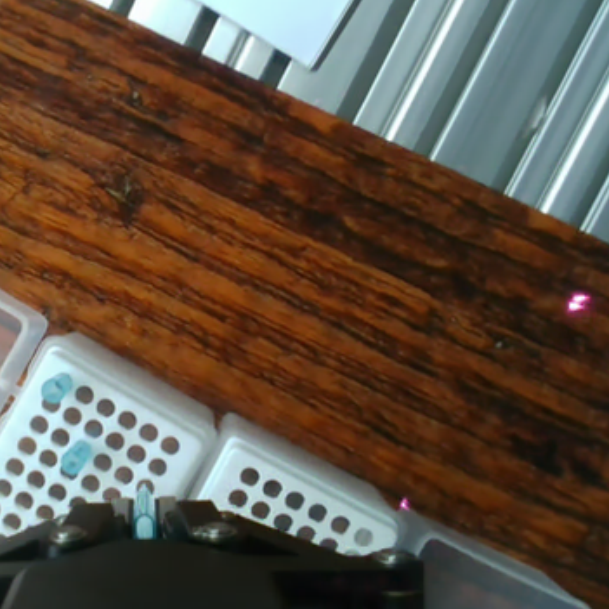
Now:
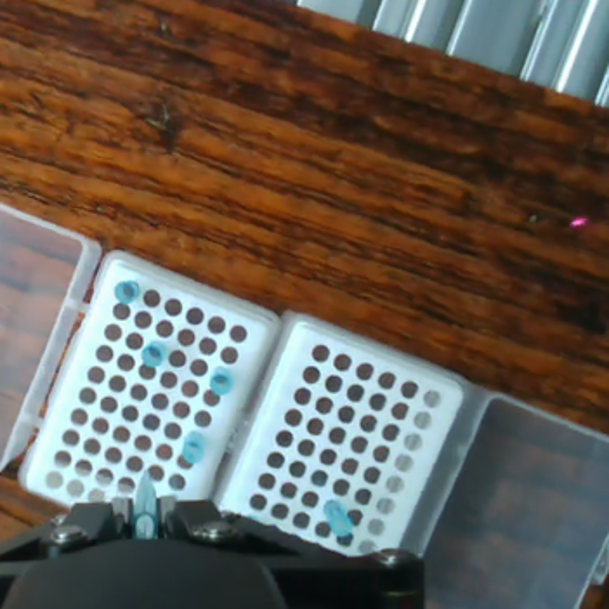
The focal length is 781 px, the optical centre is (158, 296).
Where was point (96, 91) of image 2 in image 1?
[57, 152]
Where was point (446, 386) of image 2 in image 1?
[380, 524]
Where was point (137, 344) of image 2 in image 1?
[63, 441]
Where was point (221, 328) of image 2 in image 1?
[152, 437]
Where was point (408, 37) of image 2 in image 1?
[390, 136]
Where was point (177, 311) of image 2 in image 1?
[109, 412]
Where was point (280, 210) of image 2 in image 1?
[234, 301]
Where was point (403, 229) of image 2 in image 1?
[360, 338]
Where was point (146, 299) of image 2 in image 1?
[78, 395]
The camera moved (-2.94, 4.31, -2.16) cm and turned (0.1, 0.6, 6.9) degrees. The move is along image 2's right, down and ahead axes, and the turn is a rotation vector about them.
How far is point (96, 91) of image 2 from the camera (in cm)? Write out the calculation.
Same point in image 1: (57, 152)
Lens distortion: small
Without the rotation = (57, 152) rotated by (-0.1, -0.6, -6.9) degrees = (32, 167)
Shift in y = 167 - 91 = 76 px
Pixels from centre = 167 - 296 = -129 px
Depth = (focal length * move down - pixels from centre * move ahead) / shift = (781 * 4.31 - (-129) * (-2.16)) / 76 = (3366.11 - 278.64) / 76 = 3087.47 / 76 = 40.6 cm
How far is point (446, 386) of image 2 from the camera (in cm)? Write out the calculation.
Same point in image 1: (380, 524)
Lens distortion: small
Without the rotation = (380, 524) rotated by (-0.1, -0.6, -6.9) degrees = (397, 497)
Shift in y = 497 - 386 = 111 px
Pixels from centre = 497 - 296 = 201 px
Depth = (focal length * move down - pixels from centre * move ahead) / shift = (781 * 4.31 - 201 * (-2.16)) / 111 = (3366.11 - (-434.16)) / 111 = 3800.27 / 111 = 34.2 cm
